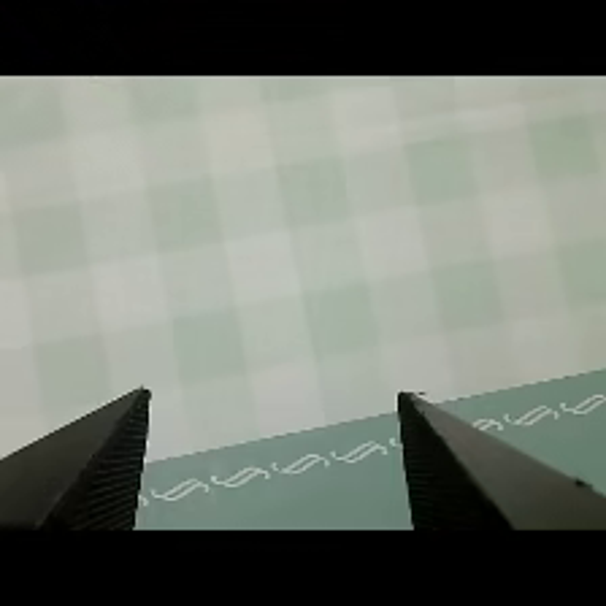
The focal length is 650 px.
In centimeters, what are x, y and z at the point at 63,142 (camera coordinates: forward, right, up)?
(37.3, -12.5, 9.8)

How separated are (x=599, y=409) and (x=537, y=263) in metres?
0.093

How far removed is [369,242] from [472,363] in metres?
0.092

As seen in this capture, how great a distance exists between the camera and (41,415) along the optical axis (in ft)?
1.178

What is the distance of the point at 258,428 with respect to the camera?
14.36 inches

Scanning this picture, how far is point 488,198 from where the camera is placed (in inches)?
15.10

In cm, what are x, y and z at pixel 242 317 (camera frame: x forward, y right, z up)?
(36.9, -2.3, -0.3)

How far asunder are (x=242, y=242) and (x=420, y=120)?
129mm

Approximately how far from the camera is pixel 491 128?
1.271 ft

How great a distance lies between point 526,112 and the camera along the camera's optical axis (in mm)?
390

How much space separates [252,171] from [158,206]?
0.058 meters

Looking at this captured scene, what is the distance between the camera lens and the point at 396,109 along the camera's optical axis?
38.5cm

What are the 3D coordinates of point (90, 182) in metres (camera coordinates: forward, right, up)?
(0.371, -0.110, 0.075)

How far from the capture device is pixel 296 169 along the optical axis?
37.9cm

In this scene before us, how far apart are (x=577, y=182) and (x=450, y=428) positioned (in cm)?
33.8

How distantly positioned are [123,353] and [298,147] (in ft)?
0.511

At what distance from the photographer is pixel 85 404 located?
36.1 centimetres

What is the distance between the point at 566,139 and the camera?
390 millimetres
